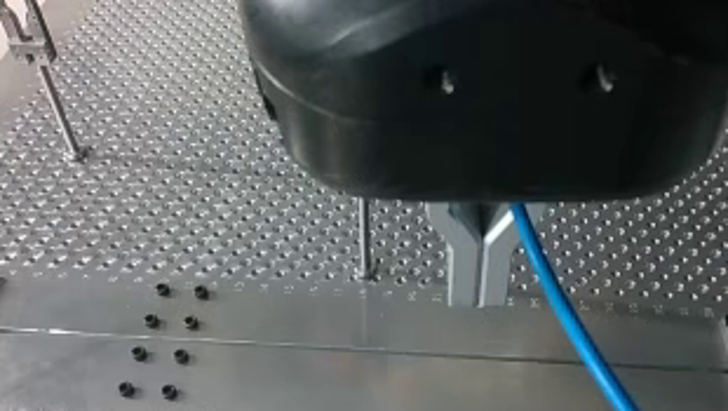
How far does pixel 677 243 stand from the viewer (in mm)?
609

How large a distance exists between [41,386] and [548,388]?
1.191 feet

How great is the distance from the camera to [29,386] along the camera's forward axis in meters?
0.522

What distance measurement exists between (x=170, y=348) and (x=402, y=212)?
0.749 ft

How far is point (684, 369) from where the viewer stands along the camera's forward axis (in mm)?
517

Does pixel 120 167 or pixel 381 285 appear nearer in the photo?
pixel 381 285

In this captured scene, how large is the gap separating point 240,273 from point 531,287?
0.240m

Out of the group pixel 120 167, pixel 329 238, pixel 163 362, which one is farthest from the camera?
pixel 120 167

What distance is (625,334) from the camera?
541 millimetres

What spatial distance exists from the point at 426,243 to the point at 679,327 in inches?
8.56

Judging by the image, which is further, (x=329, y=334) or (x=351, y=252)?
(x=351, y=252)

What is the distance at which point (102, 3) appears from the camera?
2.932 feet

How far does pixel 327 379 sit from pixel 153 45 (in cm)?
48.2

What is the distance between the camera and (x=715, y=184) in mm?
662

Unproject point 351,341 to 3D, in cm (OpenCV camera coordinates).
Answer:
(-1.0, 10.4, 54.3)

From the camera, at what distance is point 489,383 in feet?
1.681

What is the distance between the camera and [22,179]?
67.7 cm

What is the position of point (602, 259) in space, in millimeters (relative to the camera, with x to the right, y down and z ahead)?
(204, 46, 597)

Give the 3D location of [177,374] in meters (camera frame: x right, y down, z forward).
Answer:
(-0.135, 0.123, 0.526)

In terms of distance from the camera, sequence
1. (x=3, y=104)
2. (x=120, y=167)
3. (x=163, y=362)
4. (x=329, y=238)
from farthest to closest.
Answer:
(x=3, y=104)
(x=120, y=167)
(x=329, y=238)
(x=163, y=362)

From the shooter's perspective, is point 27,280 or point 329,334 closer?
point 329,334

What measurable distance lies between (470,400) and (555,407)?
0.061 metres

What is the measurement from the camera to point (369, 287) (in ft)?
1.903
